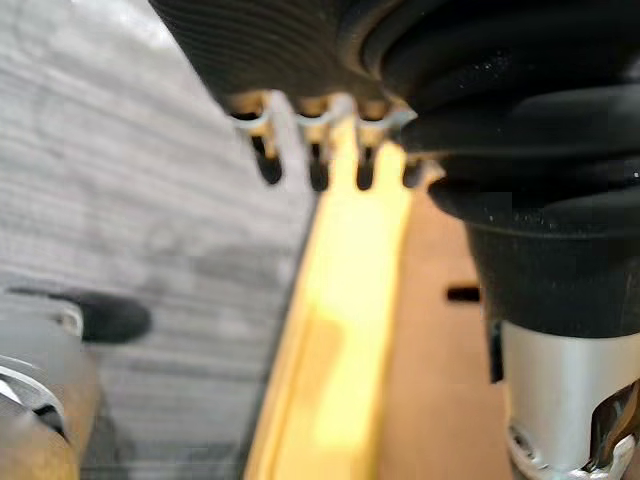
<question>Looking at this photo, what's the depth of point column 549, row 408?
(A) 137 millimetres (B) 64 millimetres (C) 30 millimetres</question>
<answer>(B)</answer>
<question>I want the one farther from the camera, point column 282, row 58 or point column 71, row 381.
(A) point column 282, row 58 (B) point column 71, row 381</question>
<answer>(B)</answer>
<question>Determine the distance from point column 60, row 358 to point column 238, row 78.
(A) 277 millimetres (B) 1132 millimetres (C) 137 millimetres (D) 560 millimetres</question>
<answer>(A)</answer>
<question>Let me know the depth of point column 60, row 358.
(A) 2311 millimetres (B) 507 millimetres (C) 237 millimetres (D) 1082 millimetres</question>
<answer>(C)</answer>
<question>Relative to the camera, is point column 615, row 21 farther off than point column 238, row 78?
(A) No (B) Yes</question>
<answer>(A)</answer>
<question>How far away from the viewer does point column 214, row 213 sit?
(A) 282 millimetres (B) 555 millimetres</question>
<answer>(B)</answer>
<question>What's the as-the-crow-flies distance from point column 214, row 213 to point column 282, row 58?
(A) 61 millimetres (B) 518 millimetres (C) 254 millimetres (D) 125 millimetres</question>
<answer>(B)</answer>
